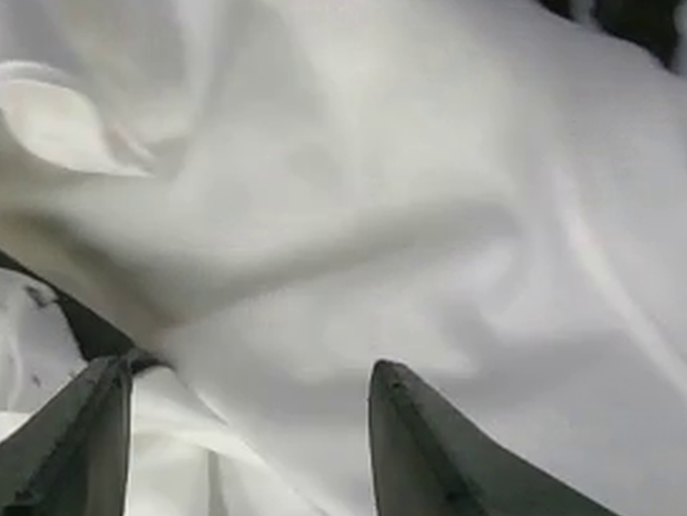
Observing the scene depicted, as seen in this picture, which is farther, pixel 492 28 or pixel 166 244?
pixel 166 244

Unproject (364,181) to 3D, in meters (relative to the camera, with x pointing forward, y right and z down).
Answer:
(0.214, 0.004, -0.017)

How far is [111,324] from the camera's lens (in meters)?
0.226

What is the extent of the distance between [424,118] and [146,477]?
0.142 m

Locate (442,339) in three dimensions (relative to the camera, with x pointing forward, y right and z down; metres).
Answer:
(0.209, 0.021, 0.017)

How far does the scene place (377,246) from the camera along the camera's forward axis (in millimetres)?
216

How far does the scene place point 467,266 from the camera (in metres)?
0.206

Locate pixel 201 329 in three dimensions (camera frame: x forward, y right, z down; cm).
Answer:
(23.4, -3.4, 1.7)

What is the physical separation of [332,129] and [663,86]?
0.220ft

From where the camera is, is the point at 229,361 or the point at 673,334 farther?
the point at 229,361

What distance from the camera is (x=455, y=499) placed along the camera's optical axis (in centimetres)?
9.4

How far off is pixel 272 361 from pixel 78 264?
0.059 m

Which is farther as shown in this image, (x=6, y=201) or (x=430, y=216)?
(x=6, y=201)

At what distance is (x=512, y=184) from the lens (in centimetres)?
20.1

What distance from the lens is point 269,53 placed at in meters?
0.214

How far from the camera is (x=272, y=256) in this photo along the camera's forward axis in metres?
0.227

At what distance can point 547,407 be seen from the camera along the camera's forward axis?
0.206 m

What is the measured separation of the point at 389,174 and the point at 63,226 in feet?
0.279

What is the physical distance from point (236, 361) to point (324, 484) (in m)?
0.034

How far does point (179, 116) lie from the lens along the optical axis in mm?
223

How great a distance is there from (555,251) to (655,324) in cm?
2.4
